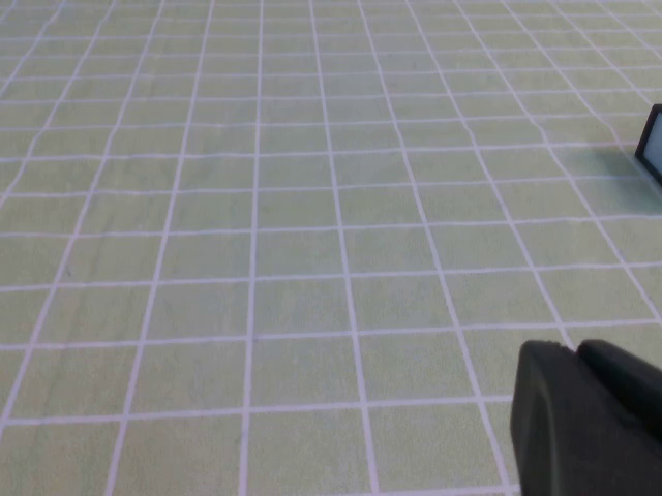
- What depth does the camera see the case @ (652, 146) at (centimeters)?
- 39.5 cm
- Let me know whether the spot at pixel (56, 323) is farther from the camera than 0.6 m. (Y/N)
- N
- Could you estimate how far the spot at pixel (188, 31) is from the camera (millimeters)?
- 579 mm
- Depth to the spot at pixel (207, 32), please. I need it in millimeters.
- 577 mm
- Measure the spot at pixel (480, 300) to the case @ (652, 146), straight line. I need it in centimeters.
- 17.8 cm
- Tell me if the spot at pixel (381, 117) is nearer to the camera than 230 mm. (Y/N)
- N
